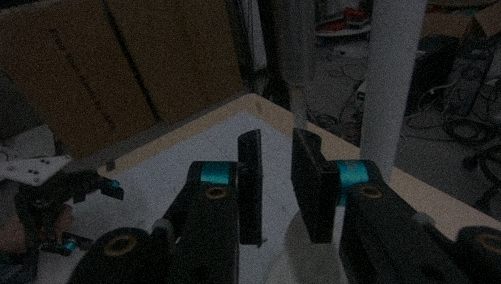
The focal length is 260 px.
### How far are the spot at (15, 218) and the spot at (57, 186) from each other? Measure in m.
0.07

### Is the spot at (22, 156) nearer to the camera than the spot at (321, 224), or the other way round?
spot at (321, 224)

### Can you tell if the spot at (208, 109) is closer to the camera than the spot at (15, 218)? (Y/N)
N

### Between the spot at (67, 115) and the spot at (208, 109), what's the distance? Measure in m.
0.97

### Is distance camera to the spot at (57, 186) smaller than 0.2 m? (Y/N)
N

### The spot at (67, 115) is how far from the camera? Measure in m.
1.69

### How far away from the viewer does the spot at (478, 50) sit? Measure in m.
1.34

